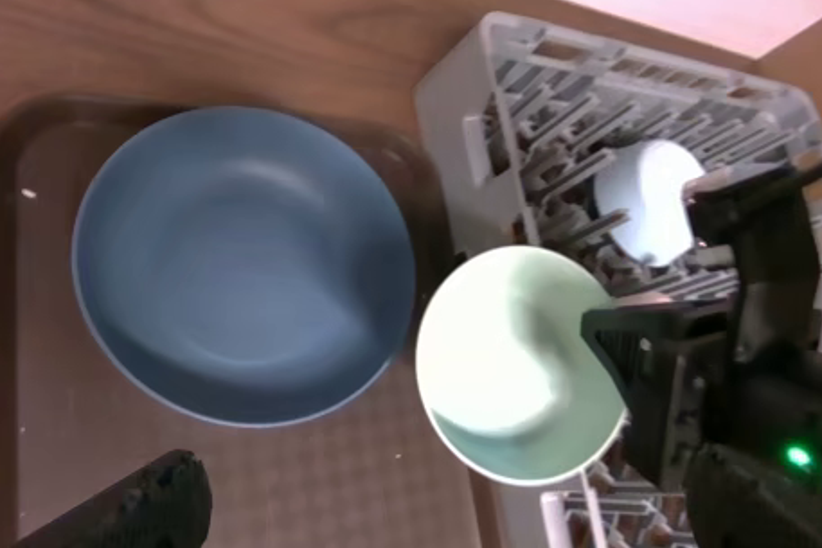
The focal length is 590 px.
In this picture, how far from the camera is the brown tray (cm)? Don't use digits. Thirty-eight centimetres
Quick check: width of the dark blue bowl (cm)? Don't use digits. Twenty centimetres
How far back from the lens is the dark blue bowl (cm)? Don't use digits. Thirty-nine centimetres
